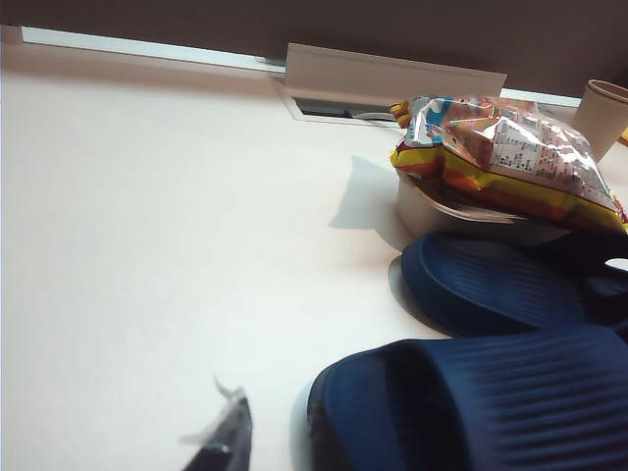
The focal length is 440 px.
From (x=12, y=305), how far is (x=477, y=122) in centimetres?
32.3

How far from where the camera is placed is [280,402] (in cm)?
22.7

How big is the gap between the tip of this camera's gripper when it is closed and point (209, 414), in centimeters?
13.5

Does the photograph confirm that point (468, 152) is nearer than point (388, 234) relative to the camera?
Yes

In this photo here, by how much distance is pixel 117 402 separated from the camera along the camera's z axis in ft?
0.683

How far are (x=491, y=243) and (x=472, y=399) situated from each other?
0.179m

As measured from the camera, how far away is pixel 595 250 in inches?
12.93

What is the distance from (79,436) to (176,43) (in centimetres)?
50.5

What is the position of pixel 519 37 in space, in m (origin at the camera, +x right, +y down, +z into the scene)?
(0.314, -0.317, 0.714)

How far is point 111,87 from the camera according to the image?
0.476m

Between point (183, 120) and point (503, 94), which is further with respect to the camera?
point (503, 94)

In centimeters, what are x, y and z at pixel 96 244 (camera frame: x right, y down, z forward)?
(-14.5, 0.5, 28.7)

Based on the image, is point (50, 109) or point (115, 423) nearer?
point (115, 423)

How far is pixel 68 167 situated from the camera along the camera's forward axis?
1.137ft

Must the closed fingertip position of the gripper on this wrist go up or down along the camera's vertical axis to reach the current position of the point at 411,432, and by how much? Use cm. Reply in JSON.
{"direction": "down", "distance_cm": 4.9}

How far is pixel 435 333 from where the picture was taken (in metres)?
0.291

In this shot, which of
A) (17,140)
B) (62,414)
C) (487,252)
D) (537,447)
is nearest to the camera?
(537,447)

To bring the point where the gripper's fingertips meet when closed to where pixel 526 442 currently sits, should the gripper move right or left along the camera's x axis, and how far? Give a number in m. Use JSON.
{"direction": "right", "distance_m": 0.089}

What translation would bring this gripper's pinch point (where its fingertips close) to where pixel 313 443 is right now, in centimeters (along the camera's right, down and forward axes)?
(0.5, 5.5, 10.7)

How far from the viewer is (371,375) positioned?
0.217 metres

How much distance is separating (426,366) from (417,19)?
0.574 m

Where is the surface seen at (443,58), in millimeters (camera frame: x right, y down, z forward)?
(187, -277, 695)

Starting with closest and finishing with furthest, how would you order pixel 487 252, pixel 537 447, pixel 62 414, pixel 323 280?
pixel 537 447
pixel 62 414
pixel 323 280
pixel 487 252

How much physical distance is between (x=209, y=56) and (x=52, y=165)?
320mm

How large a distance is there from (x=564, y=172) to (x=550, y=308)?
0.316 ft

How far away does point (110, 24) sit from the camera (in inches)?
20.80

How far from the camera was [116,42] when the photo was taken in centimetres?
54.9
